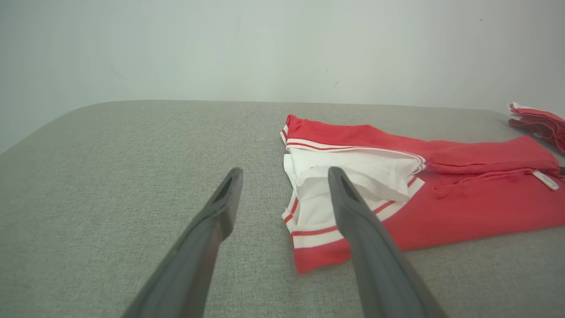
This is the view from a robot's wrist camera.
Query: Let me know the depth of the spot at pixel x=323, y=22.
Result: 525 mm.
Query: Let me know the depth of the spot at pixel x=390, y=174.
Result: 215 mm.
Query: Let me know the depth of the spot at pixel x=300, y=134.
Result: 284 mm.
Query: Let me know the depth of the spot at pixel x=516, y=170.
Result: 267 mm.
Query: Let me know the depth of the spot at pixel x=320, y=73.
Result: 595 mm.
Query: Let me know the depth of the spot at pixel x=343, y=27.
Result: 533 mm.
